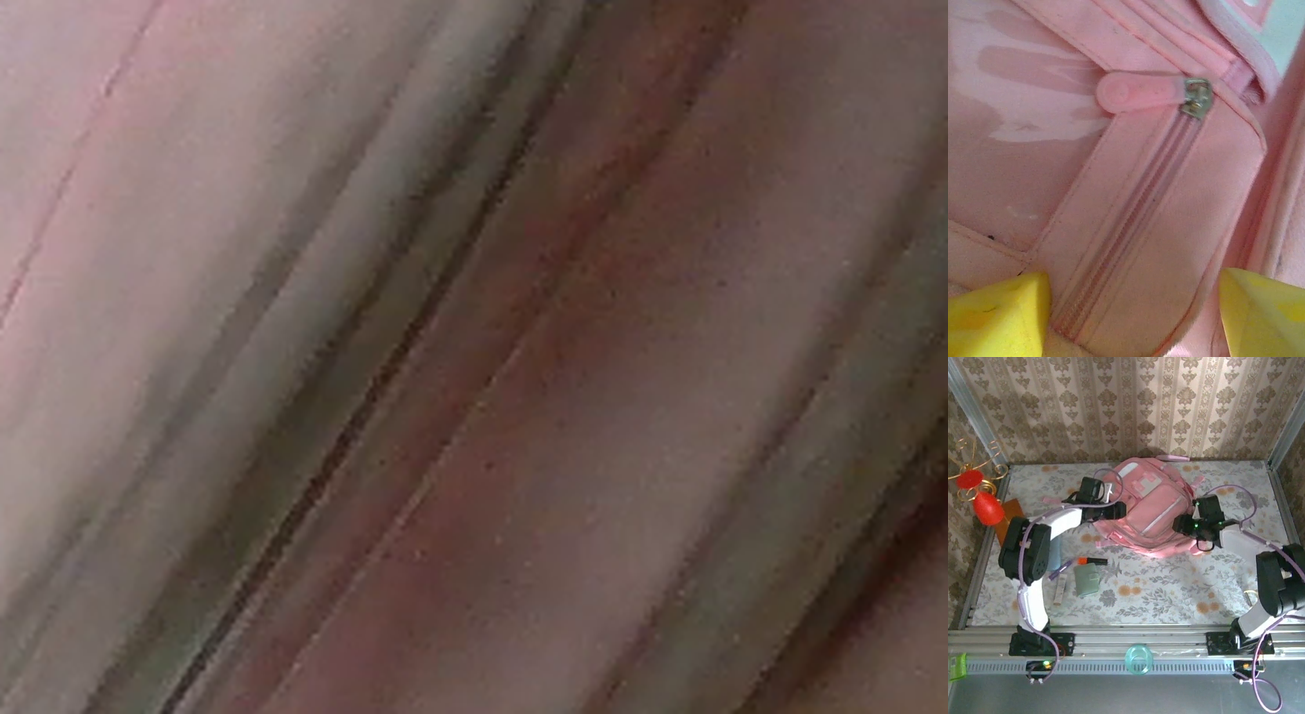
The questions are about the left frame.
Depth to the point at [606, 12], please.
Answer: 3.6 inches.
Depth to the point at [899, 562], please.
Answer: 3.7 inches.
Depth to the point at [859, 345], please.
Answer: 3.5 inches.
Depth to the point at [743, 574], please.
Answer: 3.7 inches.
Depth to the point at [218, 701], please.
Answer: 4.5 inches.
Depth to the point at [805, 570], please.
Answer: 3.7 inches.
